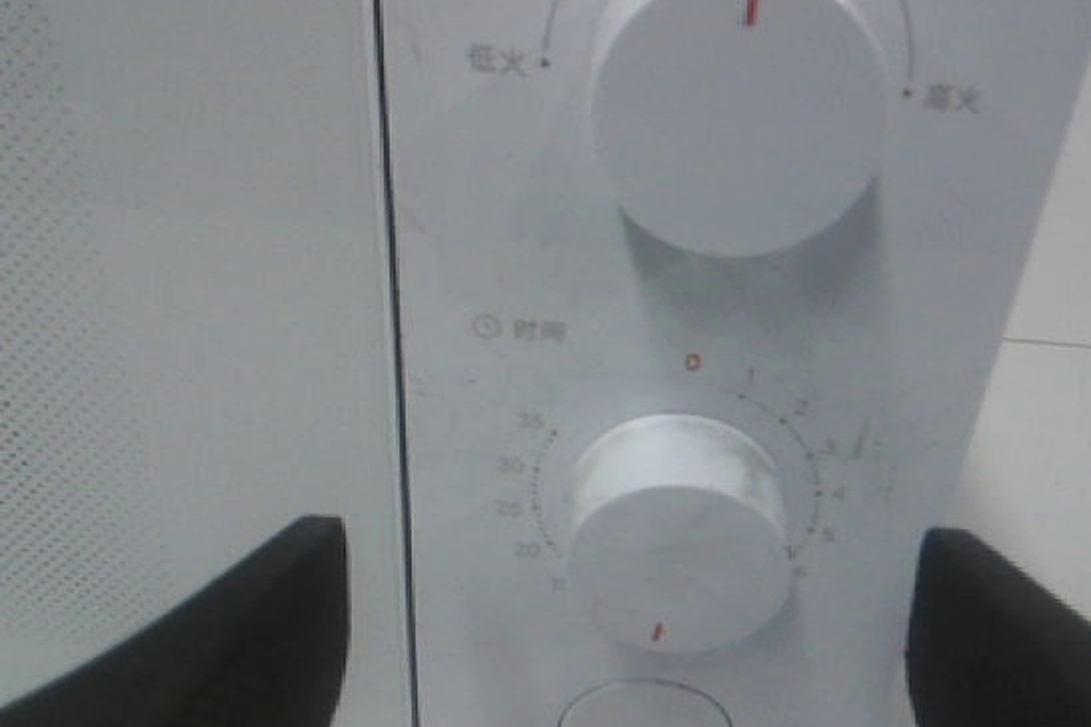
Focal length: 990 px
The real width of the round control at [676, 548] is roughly 32 mm.
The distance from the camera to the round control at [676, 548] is 155 mm.
